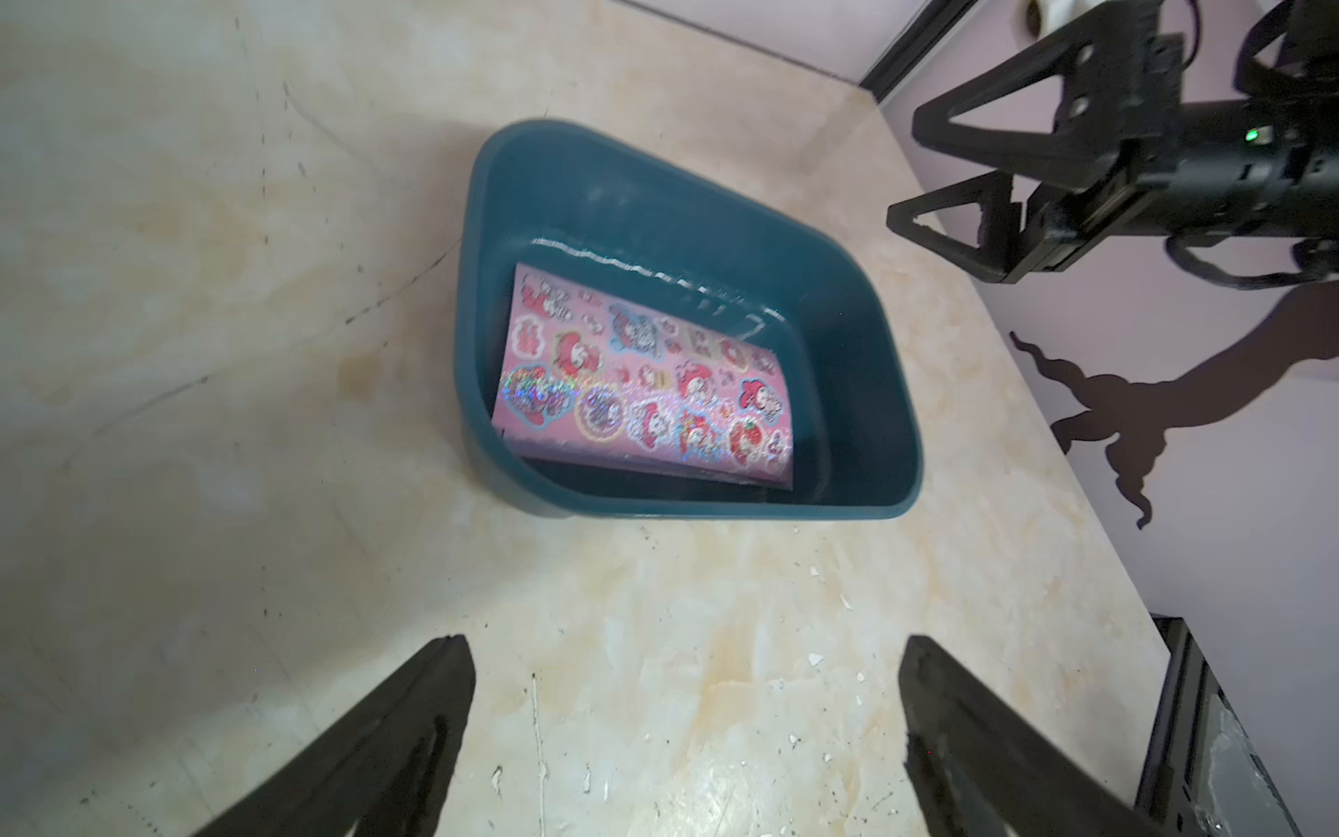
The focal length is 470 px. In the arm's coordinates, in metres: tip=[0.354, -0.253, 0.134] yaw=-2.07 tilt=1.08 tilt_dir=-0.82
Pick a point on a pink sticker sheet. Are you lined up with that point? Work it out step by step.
Pink sticker sheet: at (634, 390)
Going straight down, the gripper lands at: (528, 677)
Error right in the picture ≈ 0.035 m
Error up in the picture ≈ 0.124 m
Picture right, in the arm's axes = (cos(yaw), sin(yaw)) = (cos(-2.07), sin(-2.07)) = (-0.479, -0.878)
Picture up, in the arm's axes = (-sin(yaw), cos(yaw)) = (0.878, -0.479)
Move = error right × picture right + error up × picture up = 0.035 × (-0.479, -0.878) + 0.124 × (0.878, -0.479) = (0.092, -0.090) m
Target = tip + move = (0.354, -0.253) + (0.092, -0.090) = (0.446, -0.343) m
Length of the move = √(0.092² + (-0.090)²) = 0.129 m
Lined up (within 0.02 m)? 0.129 ≥ 0.02, so no
